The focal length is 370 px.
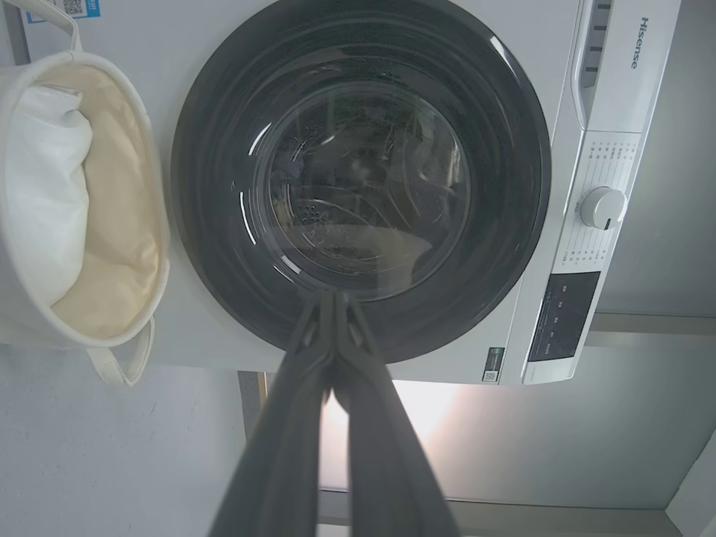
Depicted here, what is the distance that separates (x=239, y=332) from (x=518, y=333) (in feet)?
1.41

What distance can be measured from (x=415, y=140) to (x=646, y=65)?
265 millimetres

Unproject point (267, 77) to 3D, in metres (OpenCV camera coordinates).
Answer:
(-0.109, -0.228, 0.427)

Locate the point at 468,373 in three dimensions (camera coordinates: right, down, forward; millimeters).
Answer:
(173, 165, 593)

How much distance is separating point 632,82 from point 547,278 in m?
0.25

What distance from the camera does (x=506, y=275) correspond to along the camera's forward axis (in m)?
0.48

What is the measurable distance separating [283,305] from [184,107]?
0.930ft

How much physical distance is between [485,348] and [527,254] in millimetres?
173

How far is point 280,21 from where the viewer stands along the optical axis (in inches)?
15.09

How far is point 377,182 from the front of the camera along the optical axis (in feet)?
1.69

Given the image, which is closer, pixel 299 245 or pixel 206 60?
pixel 206 60

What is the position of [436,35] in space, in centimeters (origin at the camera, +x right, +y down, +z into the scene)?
(8.2, -24.5, 38.0)

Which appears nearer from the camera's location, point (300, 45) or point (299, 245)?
point (300, 45)

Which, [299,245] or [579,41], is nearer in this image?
[579,41]

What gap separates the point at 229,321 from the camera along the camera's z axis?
582mm

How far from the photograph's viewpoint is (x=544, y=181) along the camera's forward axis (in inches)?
16.82

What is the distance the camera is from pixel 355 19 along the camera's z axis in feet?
1.27

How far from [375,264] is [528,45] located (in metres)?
0.32

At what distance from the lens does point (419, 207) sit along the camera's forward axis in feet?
1.66

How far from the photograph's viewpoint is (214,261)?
498 millimetres

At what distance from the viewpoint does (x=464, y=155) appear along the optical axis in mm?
454
